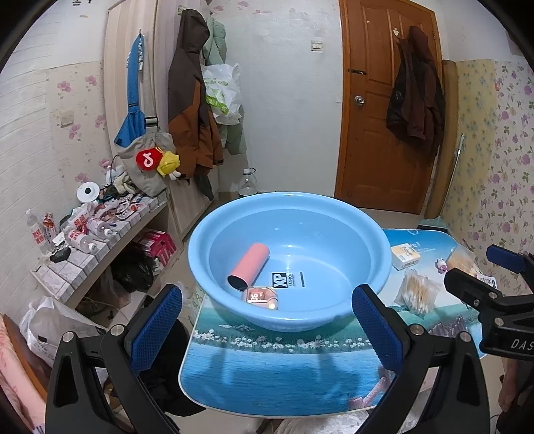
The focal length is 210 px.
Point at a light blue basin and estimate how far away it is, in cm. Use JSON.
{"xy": [323, 238], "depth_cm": 34.5}
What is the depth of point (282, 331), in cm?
22.7
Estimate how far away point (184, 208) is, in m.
1.195
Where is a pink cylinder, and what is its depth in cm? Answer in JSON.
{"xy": [245, 271], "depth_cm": 29.1}
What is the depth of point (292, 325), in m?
0.151
